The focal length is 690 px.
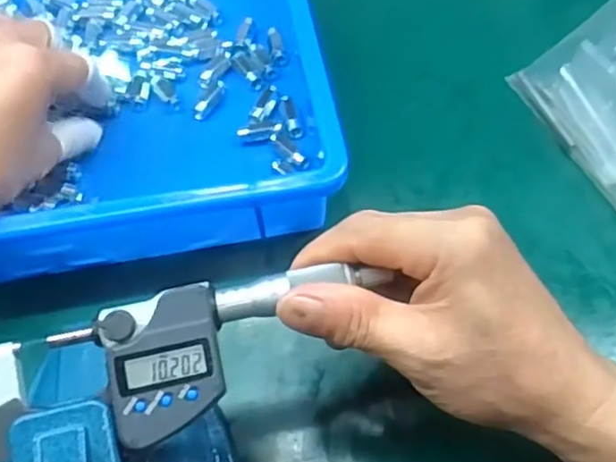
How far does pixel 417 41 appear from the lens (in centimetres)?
49.3

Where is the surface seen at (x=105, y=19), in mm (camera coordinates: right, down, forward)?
(-137, -145, 490)

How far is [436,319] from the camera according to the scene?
264 millimetres

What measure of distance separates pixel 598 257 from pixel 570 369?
0.488 ft

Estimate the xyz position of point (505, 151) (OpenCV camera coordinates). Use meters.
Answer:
(0.127, -0.051, 0.429)

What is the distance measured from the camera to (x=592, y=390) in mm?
259

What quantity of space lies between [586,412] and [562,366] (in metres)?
0.020

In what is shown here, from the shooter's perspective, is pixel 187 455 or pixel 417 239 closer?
pixel 417 239

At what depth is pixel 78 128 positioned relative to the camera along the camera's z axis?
16.08 inches

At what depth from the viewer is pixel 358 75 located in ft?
1.545

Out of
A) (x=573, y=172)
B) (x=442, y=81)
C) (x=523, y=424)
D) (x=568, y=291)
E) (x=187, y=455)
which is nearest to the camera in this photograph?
(x=523, y=424)

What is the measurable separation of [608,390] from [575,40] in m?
0.250

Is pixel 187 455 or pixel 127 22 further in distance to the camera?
pixel 127 22

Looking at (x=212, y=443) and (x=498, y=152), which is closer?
(x=212, y=443)

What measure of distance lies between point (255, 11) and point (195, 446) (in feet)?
1.004

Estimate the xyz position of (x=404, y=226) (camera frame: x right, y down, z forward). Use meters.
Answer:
(0.039, -0.002, 0.272)

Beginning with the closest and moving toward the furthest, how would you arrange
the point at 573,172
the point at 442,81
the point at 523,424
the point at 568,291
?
the point at 523,424
the point at 568,291
the point at 573,172
the point at 442,81

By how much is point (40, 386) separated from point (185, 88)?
0.205 m

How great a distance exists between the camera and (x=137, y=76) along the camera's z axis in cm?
46.2

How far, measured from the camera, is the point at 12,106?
34.1 centimetres

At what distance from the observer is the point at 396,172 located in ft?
1.385

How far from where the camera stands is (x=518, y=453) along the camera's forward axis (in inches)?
13.22
